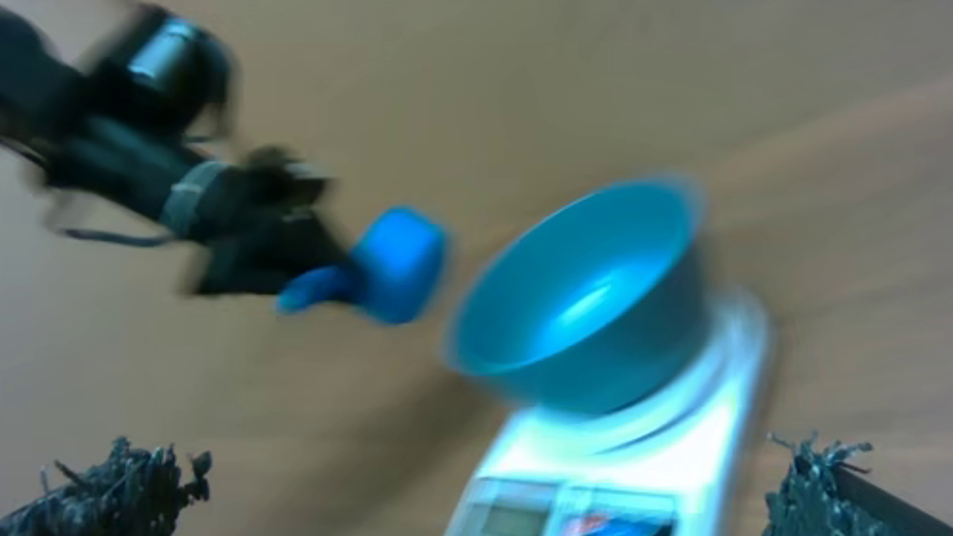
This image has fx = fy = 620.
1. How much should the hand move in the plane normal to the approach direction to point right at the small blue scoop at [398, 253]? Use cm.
6.0 cm to the left, 10.3 cm down
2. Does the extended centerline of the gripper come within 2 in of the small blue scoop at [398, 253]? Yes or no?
No
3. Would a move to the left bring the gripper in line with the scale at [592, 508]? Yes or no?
No
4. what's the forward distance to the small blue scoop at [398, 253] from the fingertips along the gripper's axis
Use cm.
31.7 cm
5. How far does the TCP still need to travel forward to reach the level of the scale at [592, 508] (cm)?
16.6 cm
